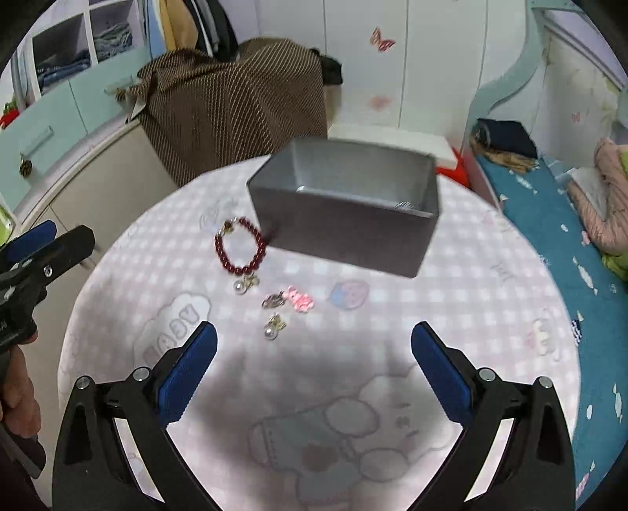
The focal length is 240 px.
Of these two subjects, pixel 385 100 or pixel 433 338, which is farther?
pixel 385 100

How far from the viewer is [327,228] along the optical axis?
17.9 centimetres

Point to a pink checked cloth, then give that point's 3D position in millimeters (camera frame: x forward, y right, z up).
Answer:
(432,315), at (167, 91, -45)

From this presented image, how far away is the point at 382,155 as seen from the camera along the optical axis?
208 millimetres

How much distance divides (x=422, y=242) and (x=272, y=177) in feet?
0.45

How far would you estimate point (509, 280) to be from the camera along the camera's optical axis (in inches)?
6.85

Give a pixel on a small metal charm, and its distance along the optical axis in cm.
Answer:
(273, 300), 18.5 cm

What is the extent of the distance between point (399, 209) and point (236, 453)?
19.1cm

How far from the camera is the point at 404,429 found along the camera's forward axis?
11.7 cm

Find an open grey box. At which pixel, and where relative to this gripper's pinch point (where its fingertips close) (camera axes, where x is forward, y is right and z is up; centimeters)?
[345, 204], offset (2.6, 2.0, 7.0)

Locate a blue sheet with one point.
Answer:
(569, 244)

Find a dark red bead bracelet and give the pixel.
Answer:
[240,248]

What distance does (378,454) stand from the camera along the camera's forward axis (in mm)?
108

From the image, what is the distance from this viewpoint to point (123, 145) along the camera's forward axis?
21.65 inches

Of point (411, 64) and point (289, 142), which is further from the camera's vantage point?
point (411, 64)

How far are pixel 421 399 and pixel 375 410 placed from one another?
32mm

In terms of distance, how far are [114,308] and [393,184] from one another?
1.057ft

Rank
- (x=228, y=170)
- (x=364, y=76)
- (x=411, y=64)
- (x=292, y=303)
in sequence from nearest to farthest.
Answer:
1. (x=292, y=303)
2. (x=228, y=170)
3. (x=411, y=64)
4. (x=364, y=76)

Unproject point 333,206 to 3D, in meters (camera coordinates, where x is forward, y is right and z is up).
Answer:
(0.160, 0.013, 0.033)

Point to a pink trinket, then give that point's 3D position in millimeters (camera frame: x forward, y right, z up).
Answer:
(300, 299), at (181, -10, -33)

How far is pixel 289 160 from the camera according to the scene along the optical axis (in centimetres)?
23.0

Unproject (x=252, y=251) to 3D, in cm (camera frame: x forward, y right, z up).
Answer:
(22.1, -5.7, 0.4)

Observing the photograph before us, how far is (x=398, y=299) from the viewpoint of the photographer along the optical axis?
0.585ft
